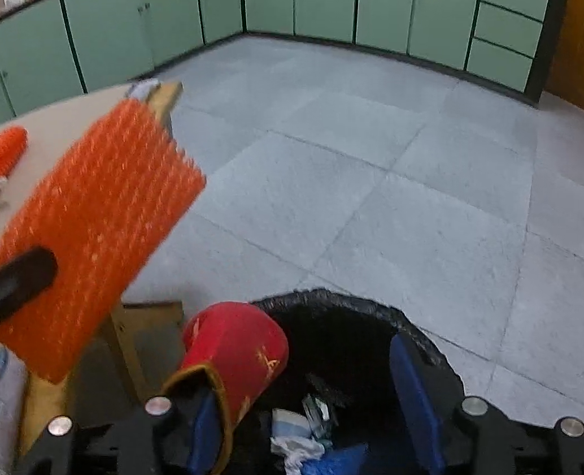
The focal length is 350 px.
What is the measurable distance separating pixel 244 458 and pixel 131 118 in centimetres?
47.3

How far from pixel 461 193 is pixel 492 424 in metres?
1.084

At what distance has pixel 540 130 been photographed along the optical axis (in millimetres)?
1343

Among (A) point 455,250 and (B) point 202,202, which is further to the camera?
(B) point 202,202

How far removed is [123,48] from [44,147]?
1.761 meters

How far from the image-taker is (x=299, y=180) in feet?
3.519

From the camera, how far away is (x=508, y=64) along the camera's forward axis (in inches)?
57.56

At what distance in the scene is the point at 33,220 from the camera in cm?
11.1

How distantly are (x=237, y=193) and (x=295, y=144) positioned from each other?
32.1cm

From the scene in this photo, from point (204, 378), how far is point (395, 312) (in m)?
0.351

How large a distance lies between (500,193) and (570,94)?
158.9 cm

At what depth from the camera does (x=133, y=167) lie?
14.4 cm

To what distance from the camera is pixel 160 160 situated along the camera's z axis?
6.05 inches

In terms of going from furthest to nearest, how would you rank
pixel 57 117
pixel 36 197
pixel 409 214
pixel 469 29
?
1. pixel 469 29
2. pixel 409 214
3. pixel 57 117
4. pixel 36 197

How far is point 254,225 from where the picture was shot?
94.2cm

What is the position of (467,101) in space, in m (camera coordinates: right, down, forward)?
(0.879, -0.706, 1.500)

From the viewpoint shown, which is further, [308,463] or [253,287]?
[253,287]

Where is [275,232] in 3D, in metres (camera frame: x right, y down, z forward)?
(-0.044, -0.014, 0.923)

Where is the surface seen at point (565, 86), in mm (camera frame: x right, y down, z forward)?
(1826, -1071, 1631)

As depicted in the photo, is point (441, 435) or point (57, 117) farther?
point (57, 117)

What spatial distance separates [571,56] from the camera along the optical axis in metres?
1.475

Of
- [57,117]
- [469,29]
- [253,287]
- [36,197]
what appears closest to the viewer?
[36,197]

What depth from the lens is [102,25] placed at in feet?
4.708
